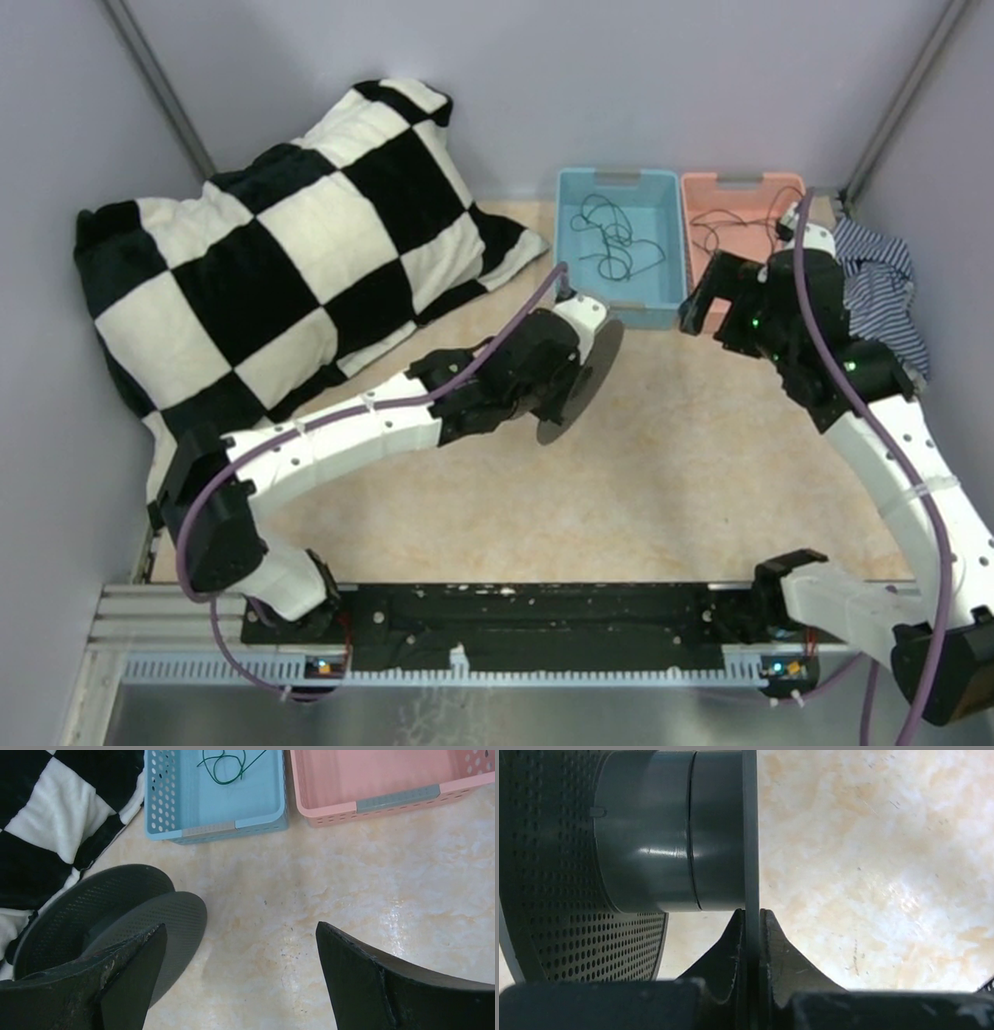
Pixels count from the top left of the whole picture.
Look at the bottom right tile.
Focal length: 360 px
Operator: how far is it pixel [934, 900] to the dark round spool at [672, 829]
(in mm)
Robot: 270 millimeters
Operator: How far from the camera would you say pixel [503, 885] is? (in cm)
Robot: 10.3 centimeters
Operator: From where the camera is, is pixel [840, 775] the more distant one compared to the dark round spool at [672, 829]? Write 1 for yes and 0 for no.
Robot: 1
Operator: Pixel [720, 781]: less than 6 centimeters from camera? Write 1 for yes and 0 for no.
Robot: 0
